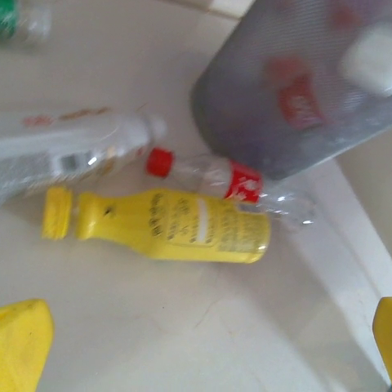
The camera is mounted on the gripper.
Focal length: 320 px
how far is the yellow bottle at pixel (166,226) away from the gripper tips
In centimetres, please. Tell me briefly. Measured at the fingertips, my distance to the yellow bottle at pixel (166,226) is 18.4 cm.
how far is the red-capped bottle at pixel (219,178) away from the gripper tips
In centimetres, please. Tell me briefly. Measured at the fingertips, my distance to the red-capped bottle at pixel (219,178) is 26.5 cm.
